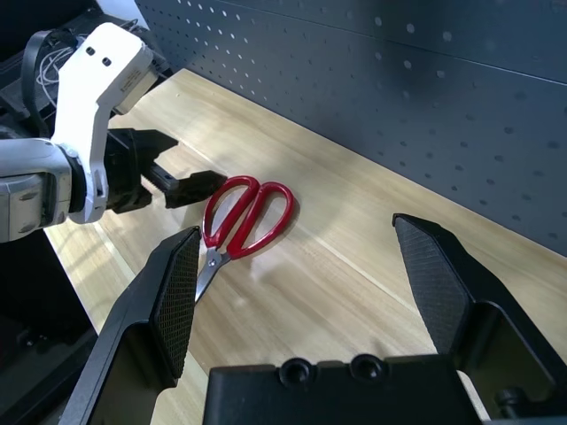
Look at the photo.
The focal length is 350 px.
Estimate how far from the lens pixel <423, 88> is. Answer in centimeters. Digits only.
=> 24.9
Report the depth value at pixel <528, 85>. Answer in centimeters. Digits only.
=> 19.5
Pixel <518, 356> to pixel <382, 251>, how far (centimeters)? Digits only.
=> 21.6
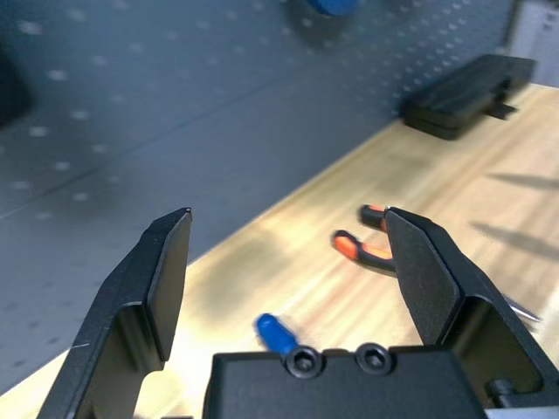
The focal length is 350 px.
Estimate how far from the lens pixel <461, 155> is. Answer in centimeters. Digits only.
=> 41.3
Report the depth value at pixel <70, 268>. Answer in centimeters. Digits only.
=> 24.6
Pixel <461, 155> to pixel <542, 34>, how far (centimeters)? Digits only.
=> 45.1
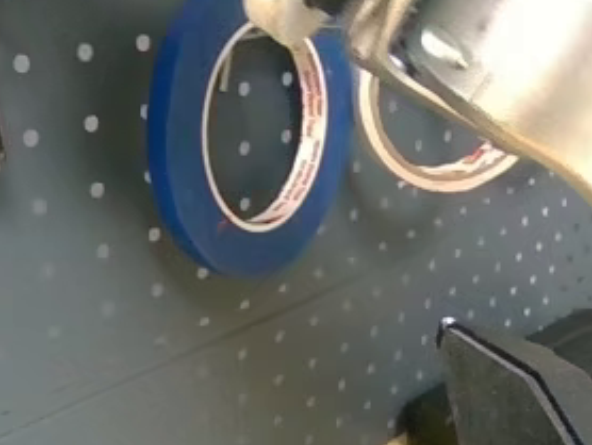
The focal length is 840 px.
Estimate how far from the lens pixel <33, 56> is. Answer in centimeters. Digits only.
=> 26.2
Report the depth value at pixel <333, 56>. Answer in centimeters. Digits only.
=> 35.2
Pixel <33, 56> to pixel <262, 205>, how far (centimeters)? Digits only.
=> 12.3
